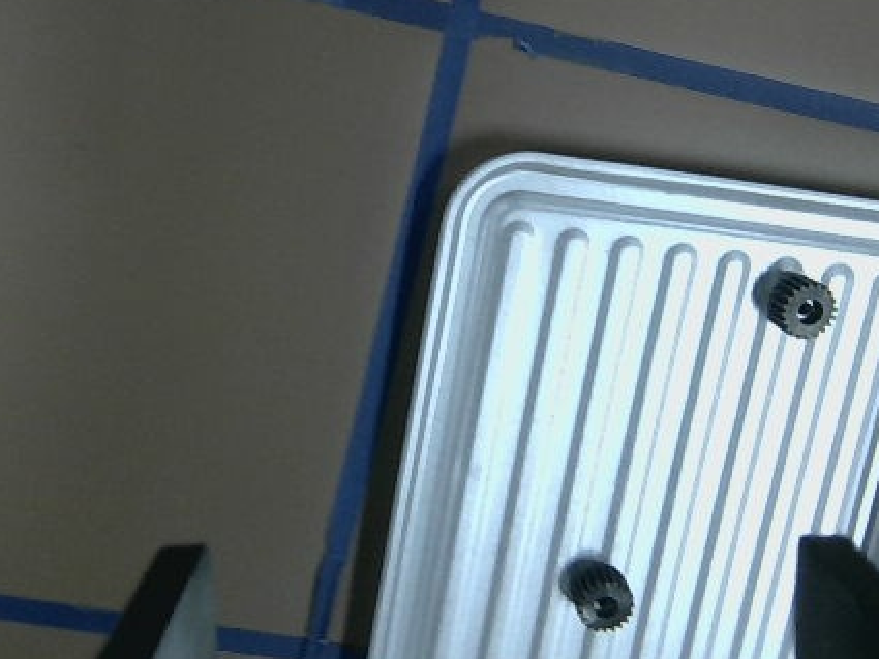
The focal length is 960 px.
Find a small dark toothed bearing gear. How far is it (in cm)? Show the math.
Position in the image: (801, 304)
Edge pixels: (770, 291), (831, 321)
Size in the image = sqrt((831 - 770)^2 + (321 - 291)^2) = 68 px
True size ≈ 2.3 cm
Distance = focal length * true size / size in the image = 960 * 2.3 / 68 = 32.5 cm
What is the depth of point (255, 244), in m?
0.33
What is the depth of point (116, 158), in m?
0.32
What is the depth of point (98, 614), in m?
0.35
